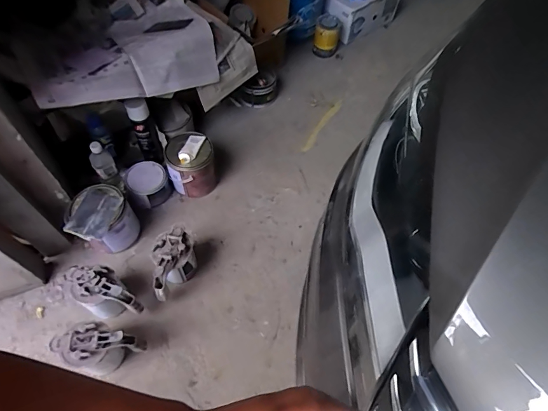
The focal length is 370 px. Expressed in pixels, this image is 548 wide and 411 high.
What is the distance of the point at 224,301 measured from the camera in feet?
3.681

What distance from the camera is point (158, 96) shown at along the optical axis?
44.21 inches

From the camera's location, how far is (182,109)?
1.256 metres

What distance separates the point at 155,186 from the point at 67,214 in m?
0.270

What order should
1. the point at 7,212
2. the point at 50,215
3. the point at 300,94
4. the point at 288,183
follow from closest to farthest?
the point at 7,212 < the point at 50,215 < the point at 288,183 < the point at 300,94

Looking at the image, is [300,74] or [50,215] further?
[300,74]

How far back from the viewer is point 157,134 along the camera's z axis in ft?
4.155

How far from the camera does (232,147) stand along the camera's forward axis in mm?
1460

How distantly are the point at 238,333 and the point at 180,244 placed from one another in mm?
310

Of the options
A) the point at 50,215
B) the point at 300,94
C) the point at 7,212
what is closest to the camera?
the point at 7,212

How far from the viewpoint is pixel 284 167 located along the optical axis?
141.6 cm

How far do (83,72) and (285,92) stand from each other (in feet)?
2.683

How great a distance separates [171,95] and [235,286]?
62.6 cm

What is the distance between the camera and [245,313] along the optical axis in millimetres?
1105

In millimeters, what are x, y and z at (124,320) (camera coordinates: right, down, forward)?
(-430, 332, 1056)

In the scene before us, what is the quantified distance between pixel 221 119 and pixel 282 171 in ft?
1.175

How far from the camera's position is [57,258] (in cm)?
117.5

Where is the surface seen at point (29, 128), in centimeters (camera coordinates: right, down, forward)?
(-73.1, -22.9, 110.5)

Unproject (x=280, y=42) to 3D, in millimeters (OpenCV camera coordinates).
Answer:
(26, -662, 1509)

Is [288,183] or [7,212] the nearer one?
[7,212]

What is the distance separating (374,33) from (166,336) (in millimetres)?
1730

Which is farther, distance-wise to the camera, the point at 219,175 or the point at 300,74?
the point at 300,74

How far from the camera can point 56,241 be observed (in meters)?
1.122
